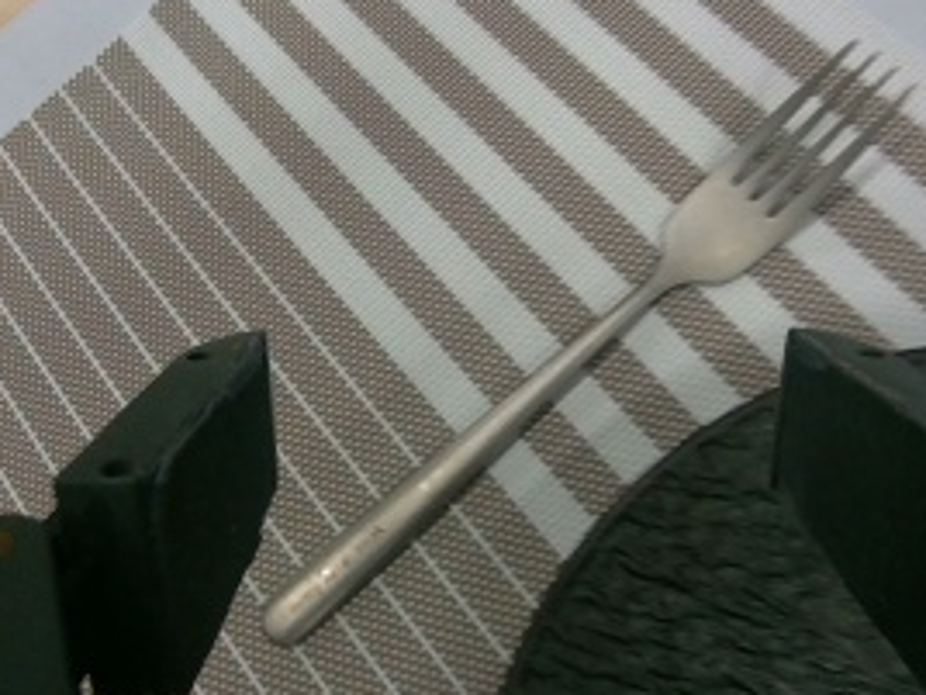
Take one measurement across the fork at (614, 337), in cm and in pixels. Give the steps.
True size ~ 20.7 cm
Edge pixels: (305, 638), (890, 69)
Apparent size = sqrt((890 - 305)**2 + (638 - 69)**2) = 816 px
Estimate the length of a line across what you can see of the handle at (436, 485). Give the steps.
True size ~ 13.1 cm
Edge pixels: (267, 634), (668, 283)
Apparent size = sqrt((668 - 267)**2 + (634 - 283)**2) = 533 px
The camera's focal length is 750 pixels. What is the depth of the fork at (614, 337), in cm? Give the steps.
Distance = focal length * true size / apparent size = 750 * 20.7 / 816 = 19.0 cm
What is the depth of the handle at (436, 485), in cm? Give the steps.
Distance = focal length * true size / apparent size = 750 * 13.1 / 533 = 18.4 cm
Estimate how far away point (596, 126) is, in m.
0.202
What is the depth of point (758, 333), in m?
0.183
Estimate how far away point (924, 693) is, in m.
0.154
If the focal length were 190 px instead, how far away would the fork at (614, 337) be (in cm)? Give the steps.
Distance = focal length * true size / apparent size = 190 * 20.7 / 816 = 4.8 cm
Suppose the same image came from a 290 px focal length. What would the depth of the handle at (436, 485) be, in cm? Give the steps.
Distance = focal length * true size / apparent size = 290 * 13.1 / 533 = 7.1 cm
